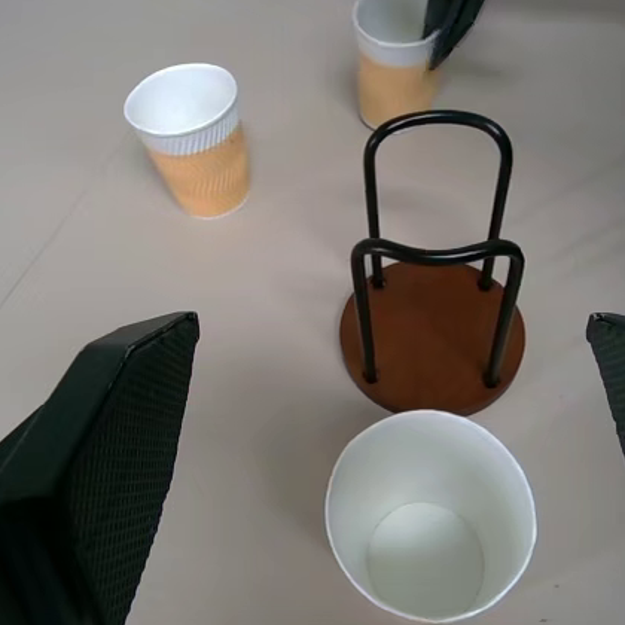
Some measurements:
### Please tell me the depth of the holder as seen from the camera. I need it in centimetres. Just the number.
32.3

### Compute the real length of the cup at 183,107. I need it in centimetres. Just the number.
10.0

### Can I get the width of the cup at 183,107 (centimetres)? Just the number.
6.1

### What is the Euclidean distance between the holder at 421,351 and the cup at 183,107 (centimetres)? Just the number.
22.4

